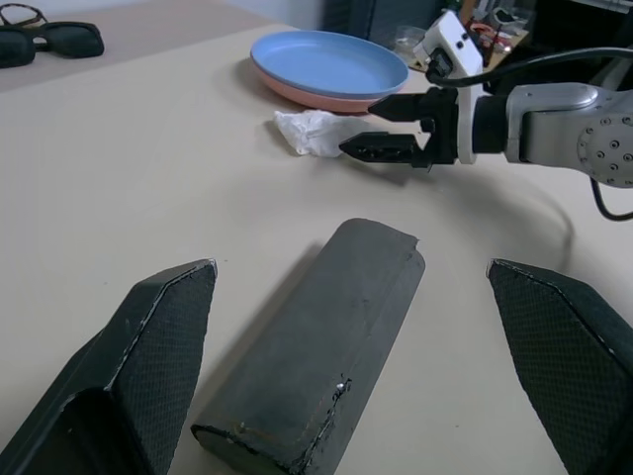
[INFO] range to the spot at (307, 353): 16.7 centimeters.
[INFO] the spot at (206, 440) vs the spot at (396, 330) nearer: The spot at (206, 440).
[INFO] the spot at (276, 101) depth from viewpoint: 41.8 centimeters.
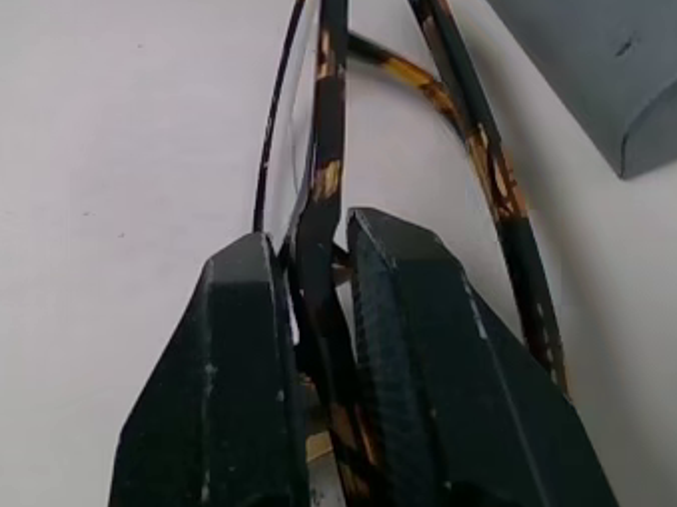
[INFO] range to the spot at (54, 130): 13.1 centimeters.
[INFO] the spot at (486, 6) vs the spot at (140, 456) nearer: The spot at (140, 456).
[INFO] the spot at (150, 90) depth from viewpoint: 13.4 centimeters.
